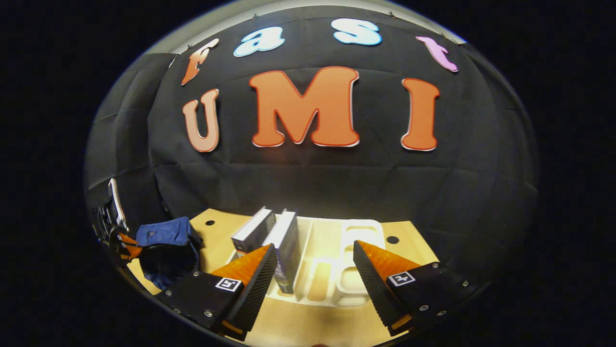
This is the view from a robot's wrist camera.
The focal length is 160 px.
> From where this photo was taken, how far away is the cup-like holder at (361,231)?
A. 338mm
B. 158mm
A
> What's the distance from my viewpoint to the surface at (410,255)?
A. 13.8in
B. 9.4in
A
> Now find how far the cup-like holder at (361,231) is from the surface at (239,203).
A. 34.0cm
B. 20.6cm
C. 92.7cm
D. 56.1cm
D
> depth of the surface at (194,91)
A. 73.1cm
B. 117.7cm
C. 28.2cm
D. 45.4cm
D
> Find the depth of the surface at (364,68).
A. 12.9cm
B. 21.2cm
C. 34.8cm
C
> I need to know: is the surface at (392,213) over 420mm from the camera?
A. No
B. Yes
B
